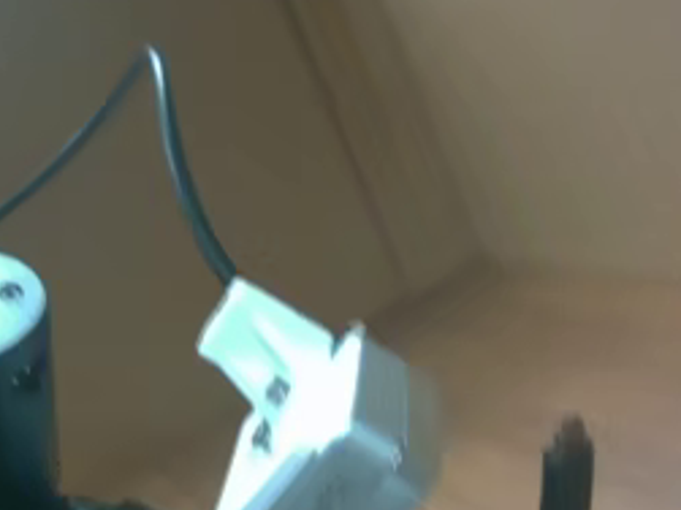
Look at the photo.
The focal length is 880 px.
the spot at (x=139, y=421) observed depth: 101.8 centimetres
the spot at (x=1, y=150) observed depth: 93.1 centimetres
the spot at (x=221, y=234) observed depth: 104.5 centimetres
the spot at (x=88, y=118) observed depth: 96.8 centimetres
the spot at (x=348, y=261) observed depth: 112.4 centimetres
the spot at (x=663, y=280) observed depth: 96.5 centimetres
